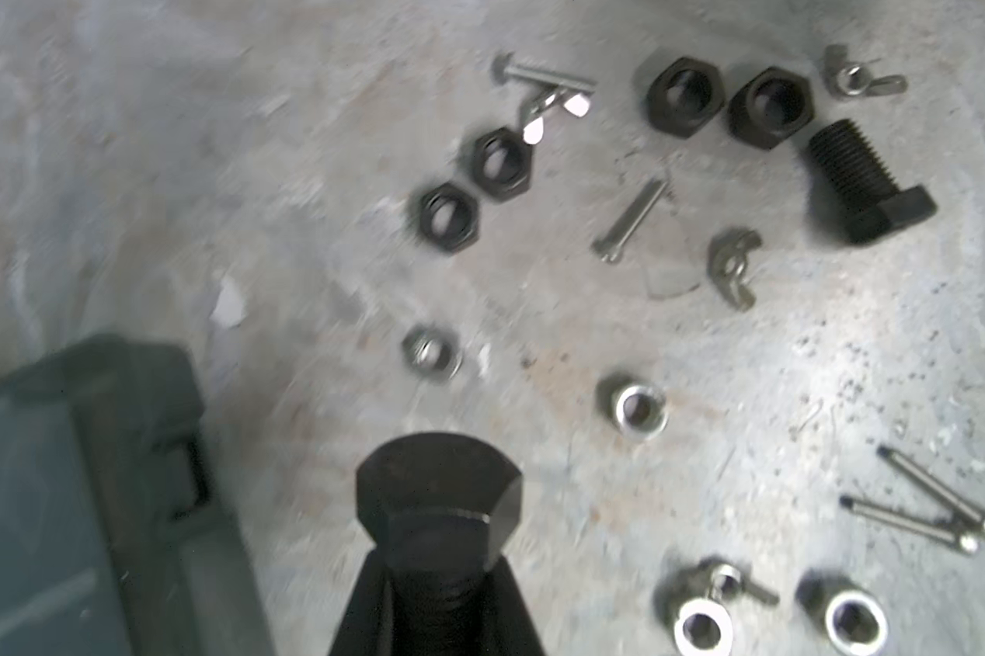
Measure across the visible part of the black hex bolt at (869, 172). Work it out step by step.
Actual size: about 3.8 cm
Edges: (845, 119), (896, 230)
Size in the image = sqrt((896 - 845)^2 + (230 - 119)^2) = 122 px
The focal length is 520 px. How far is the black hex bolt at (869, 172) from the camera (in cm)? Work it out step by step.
Depth = focal length * actual size / size in the image = 520 * 3.8 / 122 = 16.2 cm
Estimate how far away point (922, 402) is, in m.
0.180
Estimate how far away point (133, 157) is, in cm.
23.6
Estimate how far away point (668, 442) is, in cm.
19.3
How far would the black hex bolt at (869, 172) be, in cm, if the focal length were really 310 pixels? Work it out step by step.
Depth = focal length * actual size / size in the image = 310 * 3.8 / 122 = 9.7 cm
